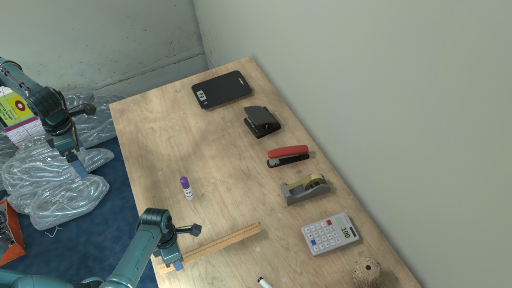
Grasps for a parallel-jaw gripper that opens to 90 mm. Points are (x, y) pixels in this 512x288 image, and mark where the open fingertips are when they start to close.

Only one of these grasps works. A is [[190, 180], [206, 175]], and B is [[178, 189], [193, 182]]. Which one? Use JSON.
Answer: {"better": "B", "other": "misses"}

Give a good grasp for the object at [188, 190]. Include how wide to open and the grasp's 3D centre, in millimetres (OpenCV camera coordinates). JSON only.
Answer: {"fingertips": [[179, 192], [192, 179]], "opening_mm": 61, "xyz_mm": [-224, 133, 1337]}

